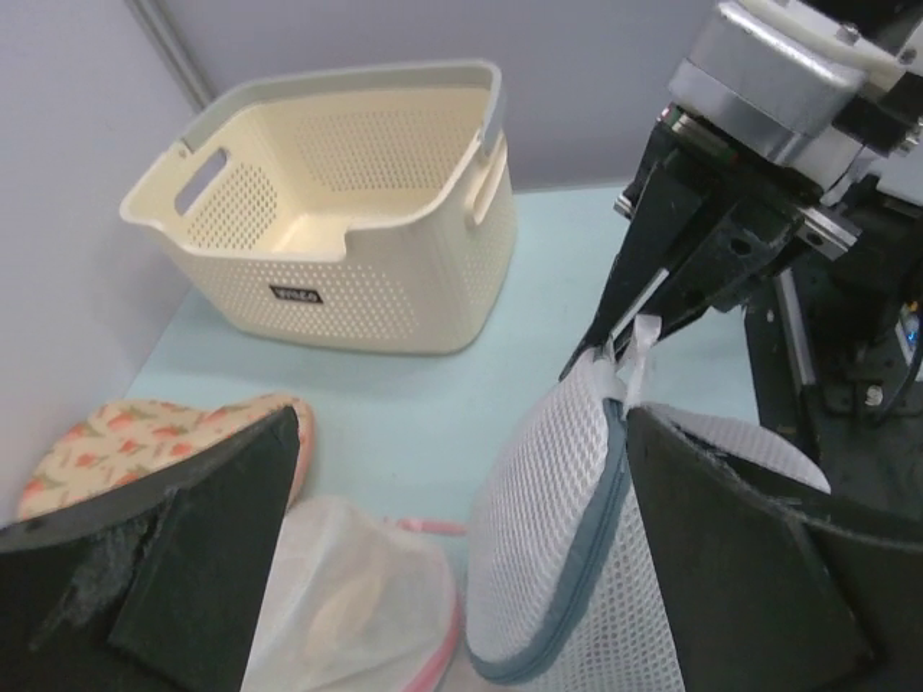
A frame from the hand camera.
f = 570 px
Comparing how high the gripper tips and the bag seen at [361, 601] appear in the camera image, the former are higher.
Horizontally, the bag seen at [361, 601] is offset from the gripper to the left.
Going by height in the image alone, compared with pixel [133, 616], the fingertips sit higher.
